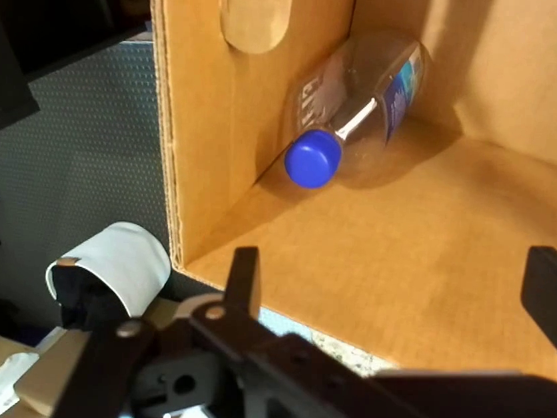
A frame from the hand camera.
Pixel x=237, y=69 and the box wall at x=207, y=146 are 0.042 m apart.
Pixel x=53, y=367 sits 1.961 m from the camera.
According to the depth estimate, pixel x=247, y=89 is 0.266 m from the camera.
